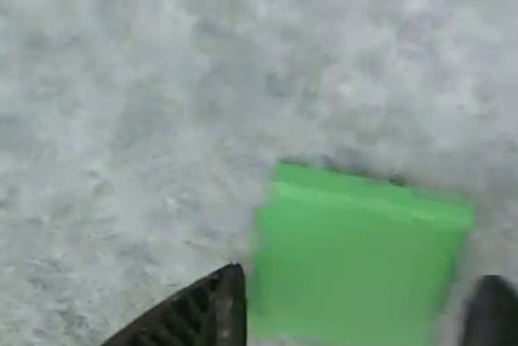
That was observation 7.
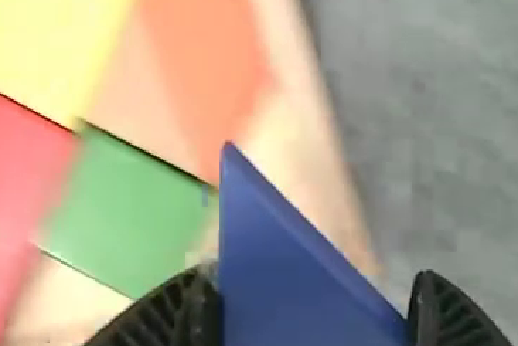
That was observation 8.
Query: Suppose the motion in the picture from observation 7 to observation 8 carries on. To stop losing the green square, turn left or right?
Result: left
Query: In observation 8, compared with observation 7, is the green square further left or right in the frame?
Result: left
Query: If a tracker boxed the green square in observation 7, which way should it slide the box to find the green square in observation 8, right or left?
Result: left
